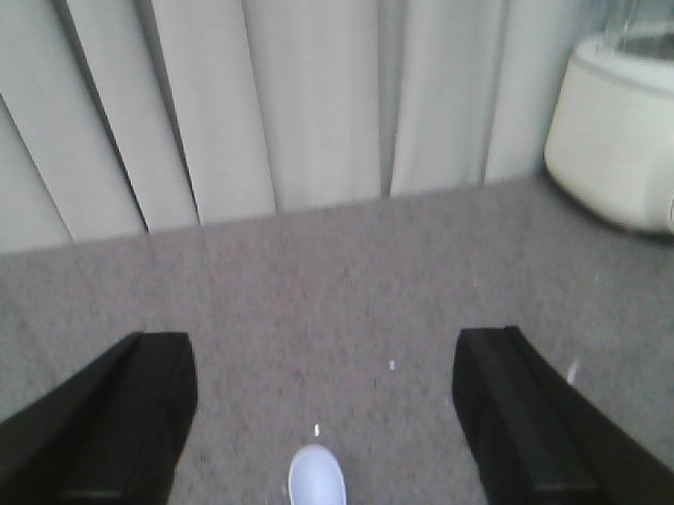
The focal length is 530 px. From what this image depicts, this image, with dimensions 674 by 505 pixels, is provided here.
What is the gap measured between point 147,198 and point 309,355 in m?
0.271

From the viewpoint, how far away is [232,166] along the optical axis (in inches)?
23.23

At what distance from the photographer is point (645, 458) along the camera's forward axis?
75 mm

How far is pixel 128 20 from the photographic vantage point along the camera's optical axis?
0.478 meters

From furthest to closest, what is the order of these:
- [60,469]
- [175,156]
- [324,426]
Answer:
[175,156]
[324,426]
[60,469]

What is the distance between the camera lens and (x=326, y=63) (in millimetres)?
550

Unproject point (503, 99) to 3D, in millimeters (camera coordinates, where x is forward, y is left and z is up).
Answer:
(614, -192, 177)

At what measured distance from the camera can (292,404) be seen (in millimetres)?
427

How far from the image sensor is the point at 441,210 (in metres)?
0.630

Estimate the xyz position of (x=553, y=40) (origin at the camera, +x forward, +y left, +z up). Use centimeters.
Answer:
(57.2, -23.2, 22.9)

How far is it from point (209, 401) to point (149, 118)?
291 mm

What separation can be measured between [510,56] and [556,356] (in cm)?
33.1

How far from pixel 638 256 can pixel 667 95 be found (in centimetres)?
16.2

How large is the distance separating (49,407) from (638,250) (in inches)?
23.24

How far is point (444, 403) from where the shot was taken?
0.424 m

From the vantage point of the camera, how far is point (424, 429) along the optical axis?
0.408 m

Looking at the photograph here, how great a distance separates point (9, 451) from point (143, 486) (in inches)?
0.70

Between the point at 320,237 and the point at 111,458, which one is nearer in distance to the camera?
the point at 111,458

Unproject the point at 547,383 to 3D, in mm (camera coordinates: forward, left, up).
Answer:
(92, -35, -22)

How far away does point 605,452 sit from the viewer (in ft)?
0.248

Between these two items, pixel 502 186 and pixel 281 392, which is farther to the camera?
pixel 502 186

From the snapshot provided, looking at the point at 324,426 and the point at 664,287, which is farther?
the point at 664,287

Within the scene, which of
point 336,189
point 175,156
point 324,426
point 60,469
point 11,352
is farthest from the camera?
point 336,189
